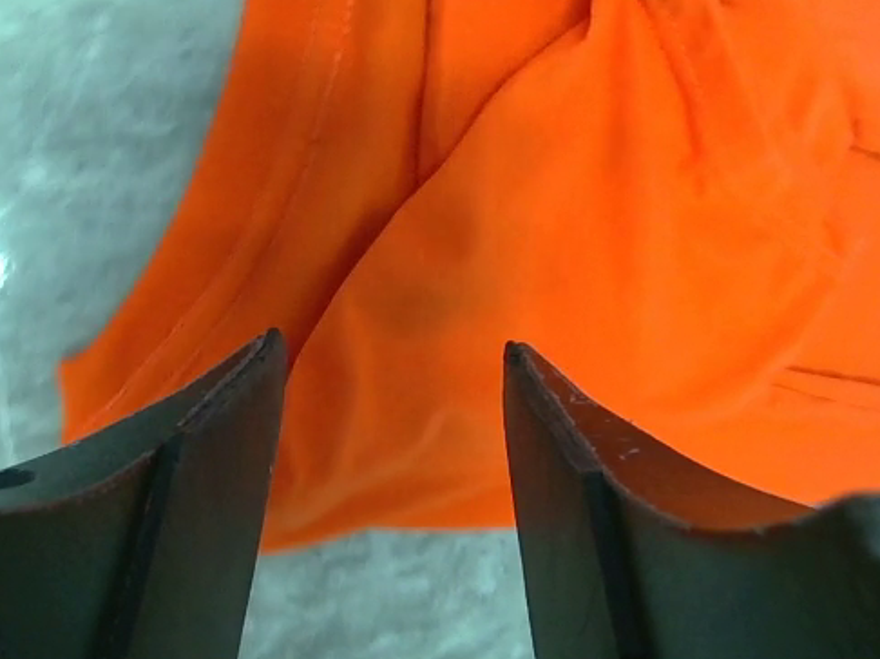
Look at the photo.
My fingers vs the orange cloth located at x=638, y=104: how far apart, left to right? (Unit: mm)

Right by 70 millimeters

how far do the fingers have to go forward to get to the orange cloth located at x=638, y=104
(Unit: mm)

95 millimeters

